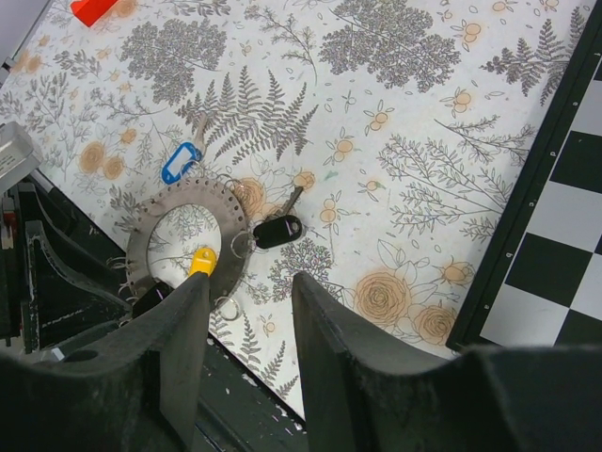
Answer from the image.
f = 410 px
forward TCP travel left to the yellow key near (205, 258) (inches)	5.4
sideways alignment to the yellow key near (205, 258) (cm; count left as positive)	4.2
